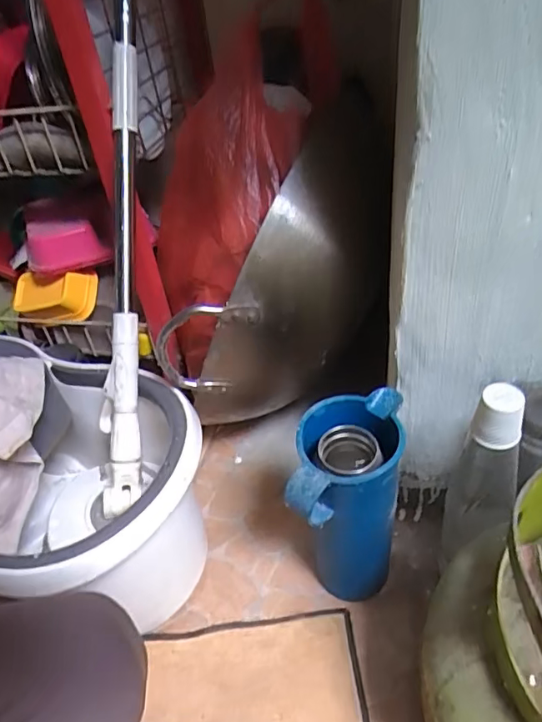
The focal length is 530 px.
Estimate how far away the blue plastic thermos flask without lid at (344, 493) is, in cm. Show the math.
Opposite edges: (380, 388), (352, 601)
Physical size ~ 21.0 cm
Size in pixels = sqrt((380 - 352)**2 + (601 - 388)**2) = 215 px
Depth = focal length * physical size / size in pixels = 530 * 21.0 / 215 = 51.8 cm
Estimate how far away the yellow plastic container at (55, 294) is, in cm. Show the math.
Opposite edges: (13, 297), (96, 296)
Physical size ~ 11.8 cm
Size in pixels = sqrt((96 - 13)**2 + (297 - 296)**2) = 83 px
Depth = focal length * physical size / size in pixels = 530 * 11.8 / 83 = 75.3 cm
